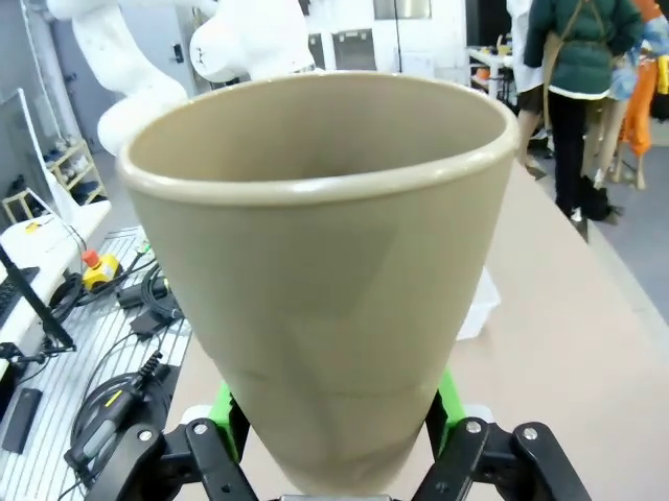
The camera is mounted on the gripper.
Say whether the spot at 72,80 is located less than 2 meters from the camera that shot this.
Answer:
No
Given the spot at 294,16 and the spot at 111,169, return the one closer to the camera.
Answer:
spot at 294,16
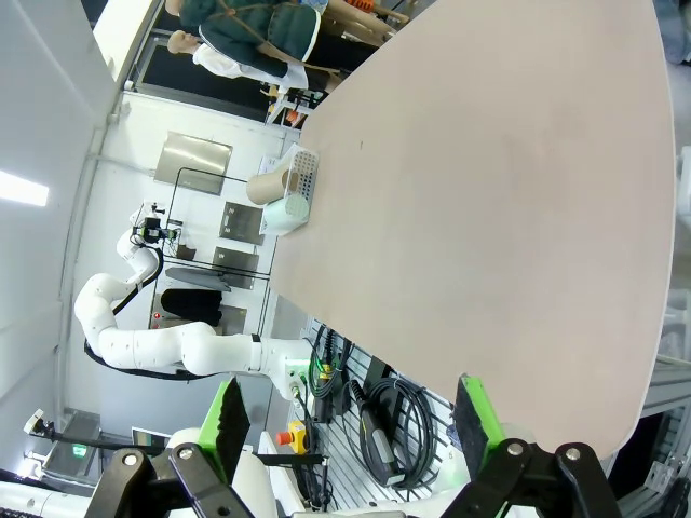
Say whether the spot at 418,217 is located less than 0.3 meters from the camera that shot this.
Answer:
No
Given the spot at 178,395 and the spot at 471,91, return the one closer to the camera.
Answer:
spot at 471,91
